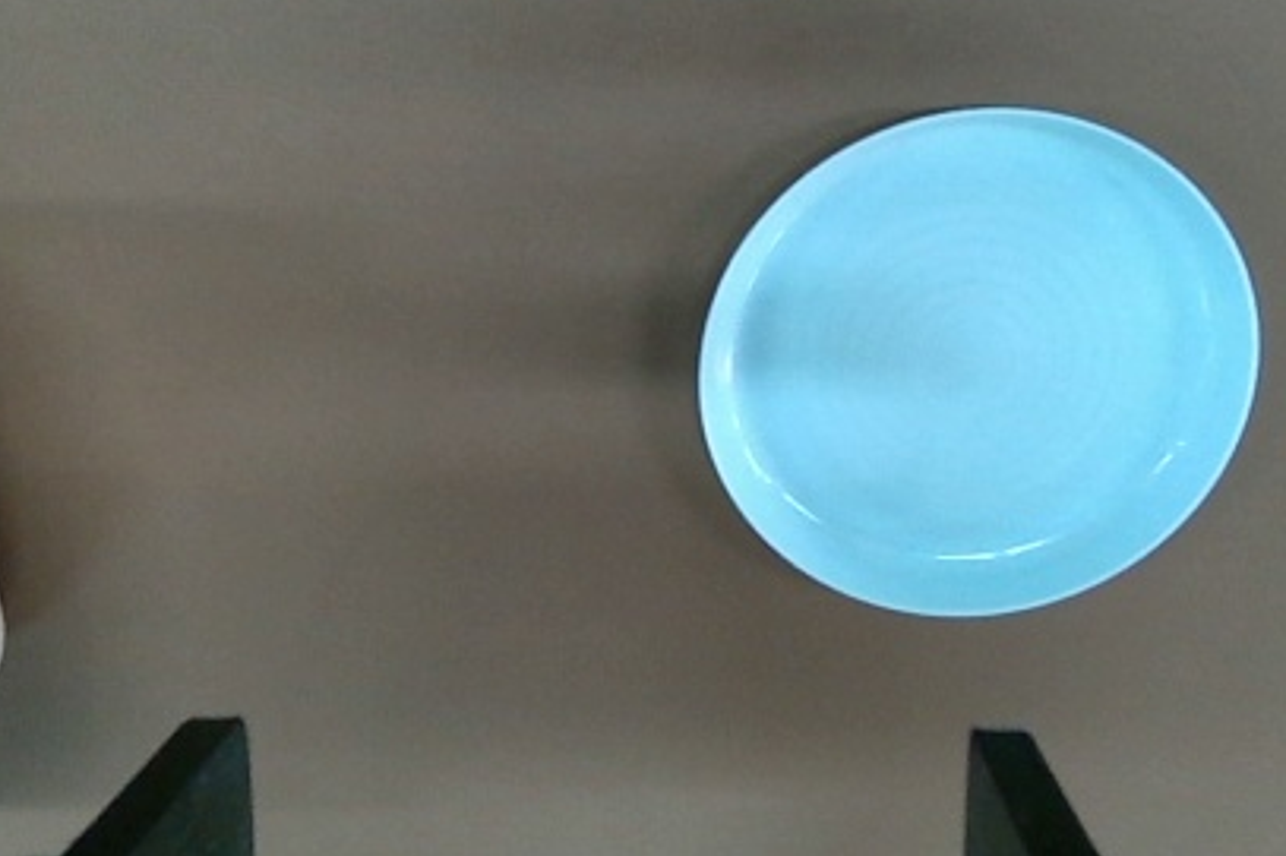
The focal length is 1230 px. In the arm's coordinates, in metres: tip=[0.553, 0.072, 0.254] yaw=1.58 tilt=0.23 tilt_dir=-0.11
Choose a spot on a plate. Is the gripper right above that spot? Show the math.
Plate: pixel (984, 339)
Spot straight below the gripper: (680, 231)
Gap right in the image ≈ 0.103 m
Gap up in the image ≈ -0.038 m
Image right, in the arm's axes = (cos(yaw), sin(yaw)) = (cos(1.58), sin(1.58)) = (-0.009, 1.000)
Image up, in the arm's axes = (-sin(yaw), cos(yaw)) = (-1.000, -0.009)
Move = gap right × image right + gap up × image up = 0.103 × (-0.009, 1.000) + (-0.038) × (-1.000, -0.009) = (0.037, 0.103) m
New position = tip + move = (0.553, 0.072) + (0.037, 0.103) = (0.590, 0.175) m
Distance to move = √(0.037² + 0.103²) = 0.109 m
Lined up (within 0.02 m)? 0.109 ≥ 0.02, so no
